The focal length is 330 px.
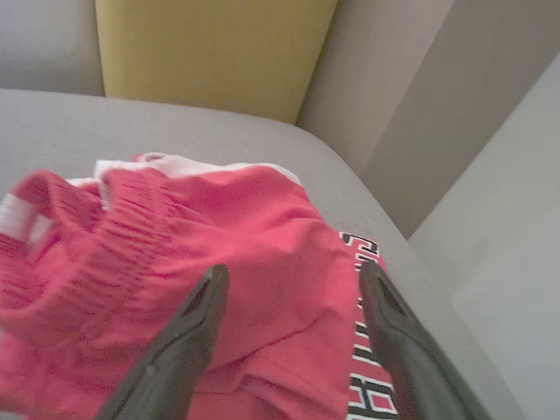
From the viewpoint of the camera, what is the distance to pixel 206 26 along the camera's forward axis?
44.0 cm

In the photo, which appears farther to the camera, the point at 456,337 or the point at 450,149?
the point at 450,149

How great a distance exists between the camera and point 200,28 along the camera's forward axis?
17.31 inches

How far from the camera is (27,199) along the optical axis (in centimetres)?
14.6

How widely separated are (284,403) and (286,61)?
49.6 centimetres

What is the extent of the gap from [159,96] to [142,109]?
0.159 meters

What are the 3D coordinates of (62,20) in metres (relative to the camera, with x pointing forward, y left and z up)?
(0.497, 0.314, 0.274)

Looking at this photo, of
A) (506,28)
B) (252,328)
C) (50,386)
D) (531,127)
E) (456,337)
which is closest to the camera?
(50,386)

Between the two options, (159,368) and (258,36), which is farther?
(258,36)

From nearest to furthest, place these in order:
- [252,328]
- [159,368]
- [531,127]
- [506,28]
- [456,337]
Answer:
[159,368], [252,328], [456,337], [506,28], [531,127]

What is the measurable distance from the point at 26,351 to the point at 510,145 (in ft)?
2.107

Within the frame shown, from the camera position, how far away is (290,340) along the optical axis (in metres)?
0.130

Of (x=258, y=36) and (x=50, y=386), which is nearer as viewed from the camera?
(x=50, y=386)

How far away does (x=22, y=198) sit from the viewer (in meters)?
0.145

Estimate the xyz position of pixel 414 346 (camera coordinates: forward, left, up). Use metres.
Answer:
(0.070, -0.031, -0.031)

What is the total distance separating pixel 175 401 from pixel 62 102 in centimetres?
32.3

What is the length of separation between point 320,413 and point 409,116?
1.377 ft

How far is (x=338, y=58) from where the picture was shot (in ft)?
1.652

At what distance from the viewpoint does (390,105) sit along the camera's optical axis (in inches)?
17.16

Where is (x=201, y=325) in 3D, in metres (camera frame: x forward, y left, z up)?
(0.080, 0.020, -0.029)

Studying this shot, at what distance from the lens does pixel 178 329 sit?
7.8cm

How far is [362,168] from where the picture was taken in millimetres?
485
